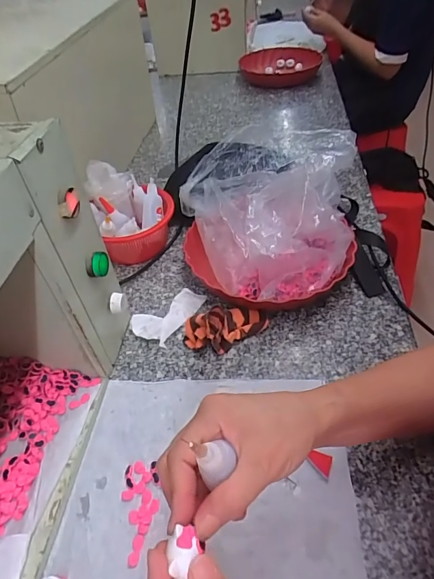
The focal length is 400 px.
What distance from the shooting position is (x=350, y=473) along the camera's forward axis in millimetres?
396

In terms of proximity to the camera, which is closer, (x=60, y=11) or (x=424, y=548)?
(x=424, y=548)

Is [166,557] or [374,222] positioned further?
[374,222]

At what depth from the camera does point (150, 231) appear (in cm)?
60.4

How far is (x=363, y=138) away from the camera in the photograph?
54.47 inches

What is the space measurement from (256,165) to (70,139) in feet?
2.204

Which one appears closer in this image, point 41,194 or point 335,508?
point 41,194

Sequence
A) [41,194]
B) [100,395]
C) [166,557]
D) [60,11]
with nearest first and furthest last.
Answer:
1. [166,557]
2. [41,194]
3. [100,395]
4. [60,11]

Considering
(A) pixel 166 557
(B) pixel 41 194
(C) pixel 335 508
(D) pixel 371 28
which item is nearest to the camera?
(A) pixel 166 557

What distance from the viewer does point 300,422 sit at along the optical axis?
26.3 centimetres

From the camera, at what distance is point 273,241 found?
518 mm

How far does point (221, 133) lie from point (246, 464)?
2.862 feet

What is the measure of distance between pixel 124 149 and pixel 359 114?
0.780 m

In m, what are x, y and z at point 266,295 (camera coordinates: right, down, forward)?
(0.064, 0.008, 0.515)

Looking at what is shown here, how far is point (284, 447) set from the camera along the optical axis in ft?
0.817

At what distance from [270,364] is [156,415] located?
0.151 m

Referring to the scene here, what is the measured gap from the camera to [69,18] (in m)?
0.809

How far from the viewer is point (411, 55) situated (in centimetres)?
123.7

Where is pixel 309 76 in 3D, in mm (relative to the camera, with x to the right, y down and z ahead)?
(259, -599, 1117)

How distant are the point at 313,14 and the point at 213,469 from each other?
5.004ft

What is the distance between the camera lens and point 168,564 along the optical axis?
0.217 m

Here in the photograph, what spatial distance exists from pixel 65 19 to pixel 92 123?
0.306 metres

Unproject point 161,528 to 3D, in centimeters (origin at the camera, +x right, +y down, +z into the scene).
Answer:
(-5.3, 22.7, 37.7)
